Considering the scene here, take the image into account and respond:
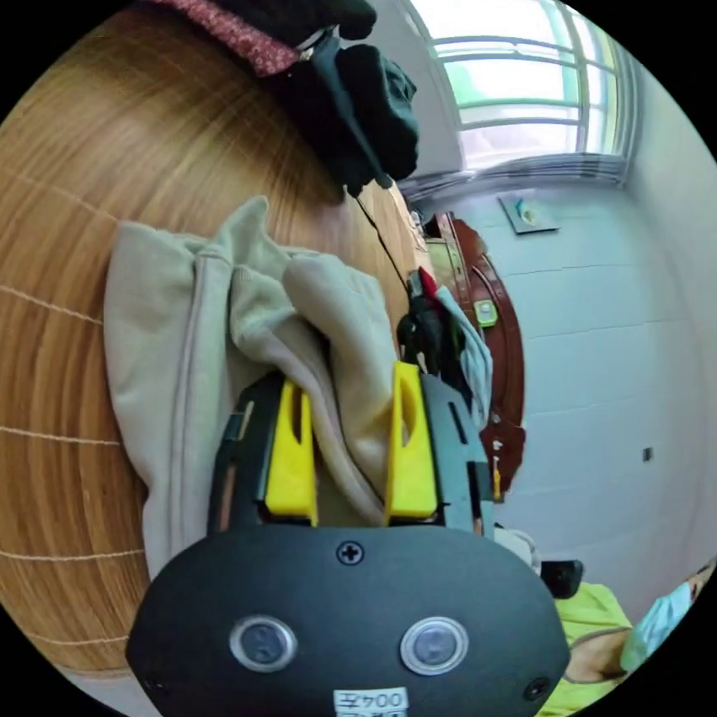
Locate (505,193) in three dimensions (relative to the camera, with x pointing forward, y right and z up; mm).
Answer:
(2259, 1863, 2094)

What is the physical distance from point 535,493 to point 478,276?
2149 millimetres

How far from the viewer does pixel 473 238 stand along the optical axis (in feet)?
7.609

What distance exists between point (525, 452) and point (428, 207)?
296.6 cm

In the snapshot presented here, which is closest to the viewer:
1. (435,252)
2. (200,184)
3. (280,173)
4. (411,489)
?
(411,489)

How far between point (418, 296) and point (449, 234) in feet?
5.420

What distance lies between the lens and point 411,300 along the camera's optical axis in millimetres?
1152

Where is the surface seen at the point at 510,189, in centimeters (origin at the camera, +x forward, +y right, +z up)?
(223.7, 196.2, 216.4)

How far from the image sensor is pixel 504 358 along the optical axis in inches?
76.69

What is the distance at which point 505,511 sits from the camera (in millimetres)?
1634

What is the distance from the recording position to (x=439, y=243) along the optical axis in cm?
226.5

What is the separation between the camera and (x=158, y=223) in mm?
140

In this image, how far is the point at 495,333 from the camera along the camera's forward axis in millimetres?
2025

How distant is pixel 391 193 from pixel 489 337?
59.40 inches

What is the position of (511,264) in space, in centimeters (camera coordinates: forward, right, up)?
(216.4, 166.1, 102.9)

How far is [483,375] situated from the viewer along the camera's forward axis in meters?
1.095

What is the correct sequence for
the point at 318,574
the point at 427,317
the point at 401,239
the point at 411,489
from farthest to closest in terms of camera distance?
the point at 401,239 → the point at 427,317 → the point at 411,489 → the point at 318,574

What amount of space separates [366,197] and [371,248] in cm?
23.0

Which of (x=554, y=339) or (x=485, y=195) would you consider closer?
(x=554, y=339)

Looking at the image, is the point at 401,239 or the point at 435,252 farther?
the point at 435,252

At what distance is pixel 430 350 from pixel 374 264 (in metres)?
0.498

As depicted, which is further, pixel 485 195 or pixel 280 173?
pixel 485 195

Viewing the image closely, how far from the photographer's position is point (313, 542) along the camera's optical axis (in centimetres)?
4.6
